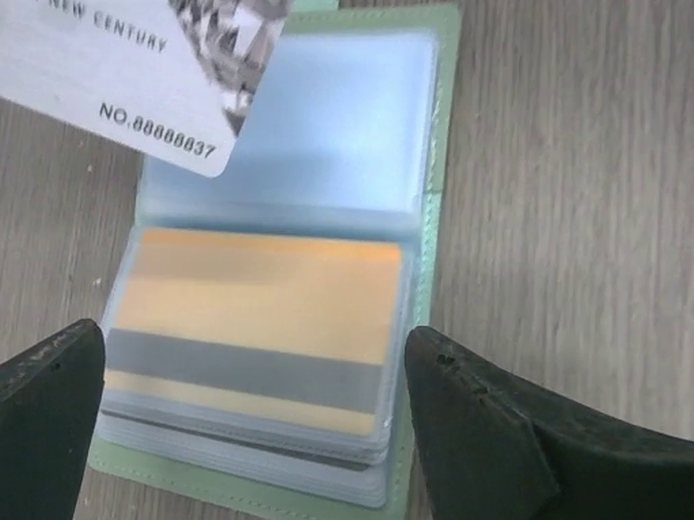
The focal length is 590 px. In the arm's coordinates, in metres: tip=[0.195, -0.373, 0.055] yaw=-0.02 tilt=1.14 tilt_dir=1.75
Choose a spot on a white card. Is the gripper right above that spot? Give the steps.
White card: pixel (113, 30)
Where the gripper would land: (275, 342)
Error right in the picture ≈ -0.006 m
Error up in the picture ≈ 0.053 m
Picture right, in the arm's axes = (cos(yaw), sin(yaw)) = (cos(-0.02), sin(-0.02)) = (1.000, -0.020)
Picture up, in the arm's axes = (-sin(yaw), cos(yaw)) = (0.020, 1.000)
Move = error right × picture right + error up × picture up = -0.006 × (1.000, -0.020) + 0.053 × (0.020, 1.000) = (-0.005, 0.053) m
Target = tip + move = (0.195, -0.373) + (-0.005, 0.053) = (0.190, -0.320) m
Distance to move = √((-0.005)² + 0.053²) = 0.053 m
Lined up (within 0.02 m)? 0.053 ≥ 0.02, so no
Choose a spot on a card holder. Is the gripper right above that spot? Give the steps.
Card holder: pixel (321, 120)
Where the gripper would land: (275, 342)
Error right in the picture ≈ 0.013 m
Error up in the picture ≈ 0.066 m
Picture right, in the arm's axes = (cos(yaw), sin(yaw)) = (cos(-0.02), sin(-0.02)) = (1.000, -0.020)
Picture up, in the arm's axes = (-sin(yaw), cos(yaw)) = (0.020, 1.000)
Move = error right × picture right + error up × picture up = 0.013 × (1.000, -0.020) + 0.066 × (0.020, 1.000) = (0.014, 0.066) m
Target = tip + move = (0.195, -0.373) + (0.014, 0.066) = (0.209, -0.307) m
Distance to move = √(0.014² + 0.066²) = 0.067 m
Lined up (within 0.02 m)? 0.067 ≥ 0.02, so no
